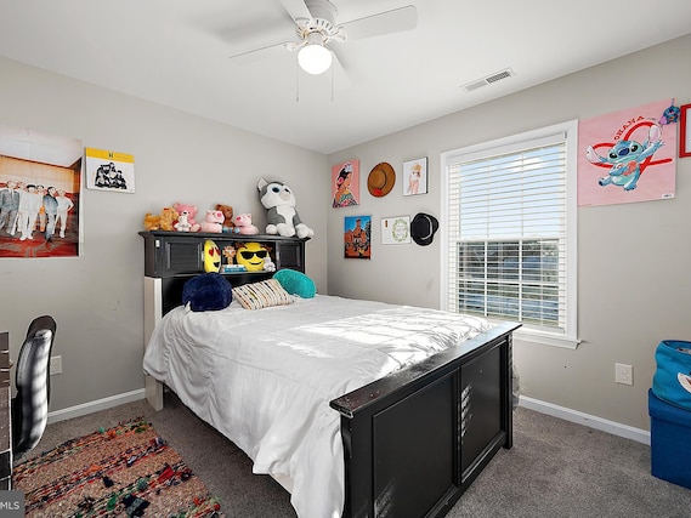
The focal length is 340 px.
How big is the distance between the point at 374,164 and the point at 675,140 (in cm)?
231

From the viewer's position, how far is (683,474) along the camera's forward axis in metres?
1.81

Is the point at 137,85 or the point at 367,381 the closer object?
the point at 367,381

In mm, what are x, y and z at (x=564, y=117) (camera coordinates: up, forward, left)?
(1021, 2522, -1564)

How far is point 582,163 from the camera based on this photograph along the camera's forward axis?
8.01 ft

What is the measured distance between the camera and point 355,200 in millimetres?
3877

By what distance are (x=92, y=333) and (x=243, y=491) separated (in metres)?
1.72

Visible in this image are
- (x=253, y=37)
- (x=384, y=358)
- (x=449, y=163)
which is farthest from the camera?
(x=449, y=163)

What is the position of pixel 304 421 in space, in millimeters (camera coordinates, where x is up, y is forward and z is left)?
(-610, 1264, 157)

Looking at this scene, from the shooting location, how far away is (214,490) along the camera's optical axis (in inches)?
66.1

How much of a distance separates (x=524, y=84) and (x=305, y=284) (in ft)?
7.76

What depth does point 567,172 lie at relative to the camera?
251 cm

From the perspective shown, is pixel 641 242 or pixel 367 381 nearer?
pixel 367 381

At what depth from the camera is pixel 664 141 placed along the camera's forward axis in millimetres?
2157

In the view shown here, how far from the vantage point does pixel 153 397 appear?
8.32 ft

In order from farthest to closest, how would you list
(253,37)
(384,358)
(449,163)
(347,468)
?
(449,163) > (253,37) > (384,358) > (347,468)

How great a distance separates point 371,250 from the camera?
373 cm

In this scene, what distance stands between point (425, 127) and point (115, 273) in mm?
2990

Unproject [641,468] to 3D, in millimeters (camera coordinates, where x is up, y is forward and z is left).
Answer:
(-1158, 1955, -1627)

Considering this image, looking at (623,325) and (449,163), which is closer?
(623,325)

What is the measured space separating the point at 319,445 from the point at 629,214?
2.41m

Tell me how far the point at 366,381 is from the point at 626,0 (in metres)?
2.29

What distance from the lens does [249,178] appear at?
11.2ft
